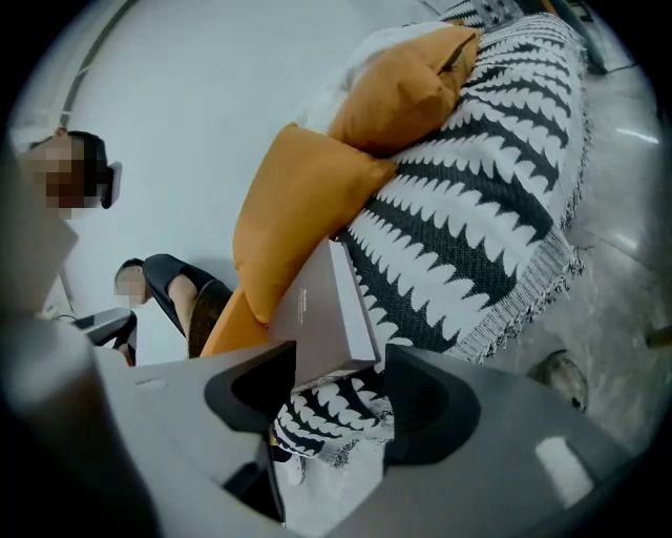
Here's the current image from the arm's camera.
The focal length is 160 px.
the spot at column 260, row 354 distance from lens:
75 millimeters
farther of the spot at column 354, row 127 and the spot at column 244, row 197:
the spot at column 244, row 197
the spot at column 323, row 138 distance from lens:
235 millimeters
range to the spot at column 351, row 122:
197 millimeters
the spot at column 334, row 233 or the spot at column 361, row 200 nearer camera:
the spot at column 361, row 200
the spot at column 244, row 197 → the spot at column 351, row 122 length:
543 millimeters
